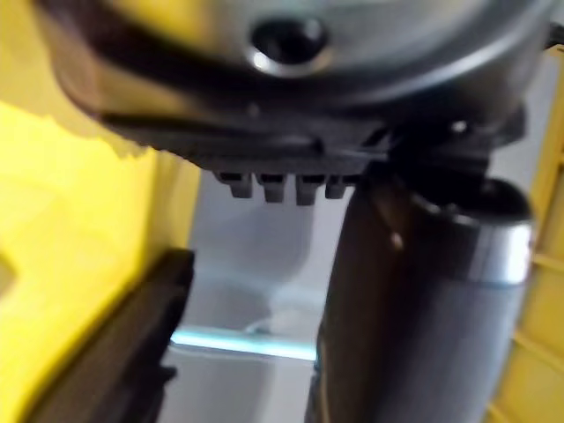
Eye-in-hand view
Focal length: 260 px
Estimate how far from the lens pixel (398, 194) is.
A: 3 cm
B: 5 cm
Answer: B: 5 cm
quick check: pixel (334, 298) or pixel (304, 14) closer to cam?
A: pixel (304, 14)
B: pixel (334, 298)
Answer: A: pixel (304, 14)
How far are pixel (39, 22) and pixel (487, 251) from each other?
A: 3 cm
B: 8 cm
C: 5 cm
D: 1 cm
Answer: B: 8 cm
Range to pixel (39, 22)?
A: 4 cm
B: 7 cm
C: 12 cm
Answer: A: 4 cm
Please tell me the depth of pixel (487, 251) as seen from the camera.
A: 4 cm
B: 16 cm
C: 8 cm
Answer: A: 4 cm
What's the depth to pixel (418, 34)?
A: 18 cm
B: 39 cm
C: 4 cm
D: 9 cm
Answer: C: 4 cm
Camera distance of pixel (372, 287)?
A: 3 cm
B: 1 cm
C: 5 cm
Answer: C: 5 cm
